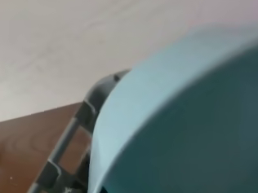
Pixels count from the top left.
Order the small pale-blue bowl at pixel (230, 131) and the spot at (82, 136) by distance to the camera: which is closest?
the small pale-blue bowl at pixel (230, 131)
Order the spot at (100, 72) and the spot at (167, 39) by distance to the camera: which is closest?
the spot at (167, 39)
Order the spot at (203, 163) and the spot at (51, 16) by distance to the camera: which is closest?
the spot at (203, 163)
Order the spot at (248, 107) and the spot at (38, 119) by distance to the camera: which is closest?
the spot at (248, 107)
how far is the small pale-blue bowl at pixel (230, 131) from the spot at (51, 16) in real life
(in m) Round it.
0.37 metres
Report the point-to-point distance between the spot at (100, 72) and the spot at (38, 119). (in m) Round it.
0.31 metres
